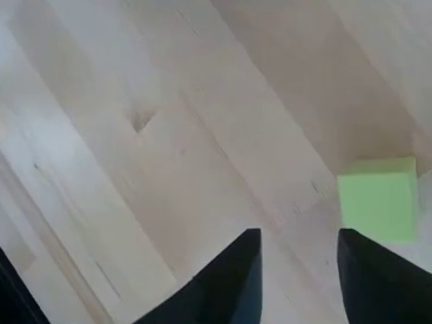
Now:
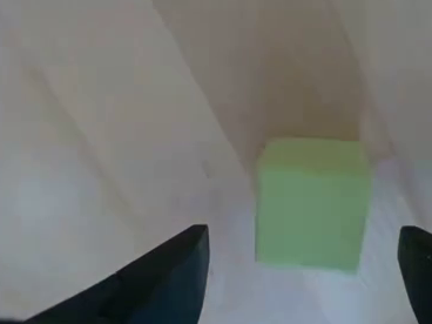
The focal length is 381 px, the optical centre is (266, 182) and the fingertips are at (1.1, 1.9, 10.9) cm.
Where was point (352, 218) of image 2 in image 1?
[408, 205]
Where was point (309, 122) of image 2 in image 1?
[377, 148]
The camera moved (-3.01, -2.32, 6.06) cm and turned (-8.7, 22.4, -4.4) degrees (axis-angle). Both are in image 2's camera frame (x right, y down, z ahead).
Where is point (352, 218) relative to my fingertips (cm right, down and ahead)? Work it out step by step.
In image 1: (408, 205)
Lens distortion: small
With the camera's turn undone = (408, 205) rotated by (8.7, -22.4, 4.4) degrees = (253, 151)
Disparity in x = 253 - 352 = -99 px
Pixels from centre = 253 - 266 = -13 px
Depth = (focal length * move right - pixels from centre * move ahead) / disparity = (381 * (-3.01) - (-13) * 6.06) / (-99) = (-1146.81 - (-78.78)) / (-99) = -1068.03 / (-99) = 10.8 cm
Right of the camera = (x - centre x) * depth / focal length = (352 - 266) * 10.8 / 381 = 2.4 cm
Down from the camera = (y - centre y) * depth / focal length = (218 - 182) * 10.8 / 381 = 1.0 cm
From the fingertips = (right, down, depth) - fingertips = (2.4, 1.0, 10.8) - (1.1, 1.9, 10.9) = (1.3, -0.9, -0.1) cm
Between the fingers? yes
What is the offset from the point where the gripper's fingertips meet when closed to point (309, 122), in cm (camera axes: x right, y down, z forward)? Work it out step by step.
In image 1: (377, 148)
Lens distortion: small
With the camera's turn undone = (377, 148) rotated by (8.7, -22.4, 4.4) degrees = (230, 93)
Disparity in x = 230 - 309 = -79 px
Pixels from centre = 230 - 266 = -36 px
Depth = (focal length * move right - pixels from centre * move ahead) / disparity = (381 * (-3.01) - (-36) * 6.06) / (-79) = (-1146.81 - (-218.16)) / (-79) = -928.65 / (-79) = 11.8 cm
Right of the camera = (x - centre x) * depth / focal length = (309 - 266) * 11.8 / 381 = 1.3 cm
Down from the camera = (y - centre y) * depth / focal length = (122 - 182) * 11.8 / 381 = -1.9 cm
From the fingertips = (right, down, depth) - fingertips = (1.3, -1.9, 11.8) - (1.1, 1.9, 10.9) = (0.2, -3.8, 0.9) cm
Between the fingers? no
